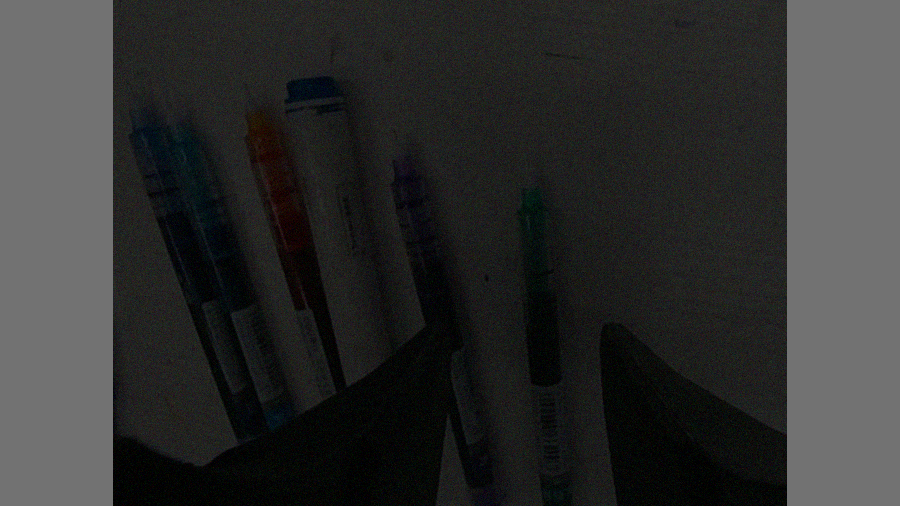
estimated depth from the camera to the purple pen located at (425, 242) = 7 inches
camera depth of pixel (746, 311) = 7 inches
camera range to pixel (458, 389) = 7 inches
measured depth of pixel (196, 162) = 7 inches
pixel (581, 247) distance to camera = 7 inches
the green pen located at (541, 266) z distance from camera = 7 inches
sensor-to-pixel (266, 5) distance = 7 inches
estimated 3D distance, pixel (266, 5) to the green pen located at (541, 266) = 4 inches
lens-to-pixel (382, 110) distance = 7 inches
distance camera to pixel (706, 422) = 3 inches
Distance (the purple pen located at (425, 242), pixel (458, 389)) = 2 inches
